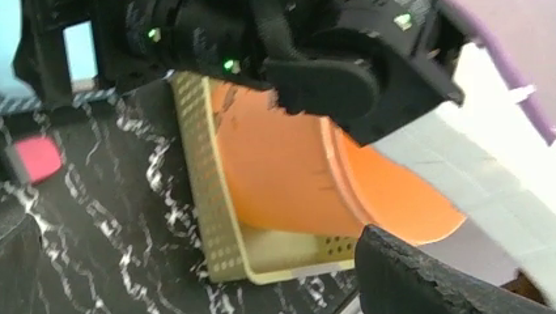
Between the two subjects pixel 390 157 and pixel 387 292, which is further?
pixel 390 157

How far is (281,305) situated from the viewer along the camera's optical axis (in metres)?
0.722

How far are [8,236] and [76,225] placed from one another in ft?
1.547

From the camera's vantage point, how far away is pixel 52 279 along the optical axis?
53.4 centimetres

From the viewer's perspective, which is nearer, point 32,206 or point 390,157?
point 390,157

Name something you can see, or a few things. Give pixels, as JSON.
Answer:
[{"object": "yellow perforated basket", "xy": [234, 224]}]

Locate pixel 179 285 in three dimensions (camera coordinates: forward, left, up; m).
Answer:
(0.631, 0.112, -0.146)

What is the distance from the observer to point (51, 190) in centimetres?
56.3

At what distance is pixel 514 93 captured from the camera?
0.305 meters

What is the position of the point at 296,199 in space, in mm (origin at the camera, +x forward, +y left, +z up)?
(563, -16, -42)

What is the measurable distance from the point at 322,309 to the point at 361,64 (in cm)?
56.3

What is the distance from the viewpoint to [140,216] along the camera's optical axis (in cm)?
62.6

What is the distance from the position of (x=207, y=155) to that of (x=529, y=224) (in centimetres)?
39.7

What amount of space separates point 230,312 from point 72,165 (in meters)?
0.252

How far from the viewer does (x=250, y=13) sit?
0.924 feet

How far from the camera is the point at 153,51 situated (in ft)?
1.086

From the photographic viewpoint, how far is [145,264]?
1.999ft

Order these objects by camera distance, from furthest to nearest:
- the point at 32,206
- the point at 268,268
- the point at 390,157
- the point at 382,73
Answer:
1. the point at 268,268
2. the point at 32,206
3. the point at 390,157
4. the point at 382,73
